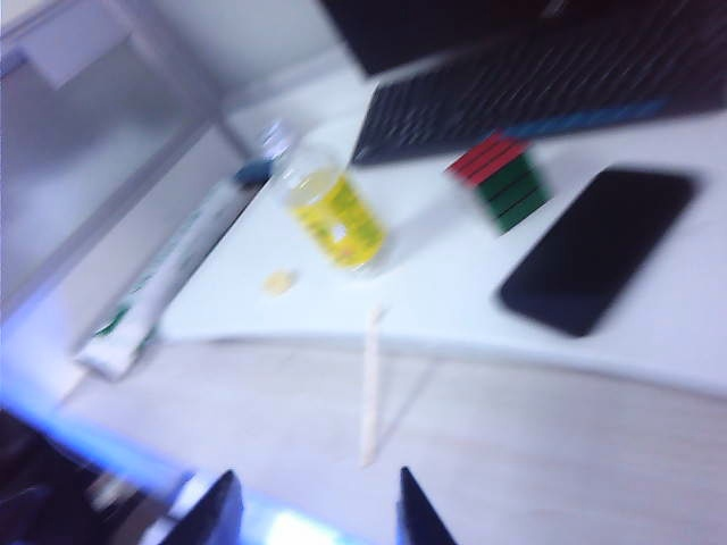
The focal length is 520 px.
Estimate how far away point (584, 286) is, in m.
0.36
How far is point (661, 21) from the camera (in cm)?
47.9
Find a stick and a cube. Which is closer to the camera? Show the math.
Stick: at (372, 387), depth ~ 50.1 cm
Cube: at (502, 183), depth ~ 43.6 cm
Comparison: 43.6 < 50.1
Closer: cube
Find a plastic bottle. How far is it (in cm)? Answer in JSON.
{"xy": [332, 217], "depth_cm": 47.3}
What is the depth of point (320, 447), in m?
0.48
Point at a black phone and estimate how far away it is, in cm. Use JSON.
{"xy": [596, 251], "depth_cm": 37.5}
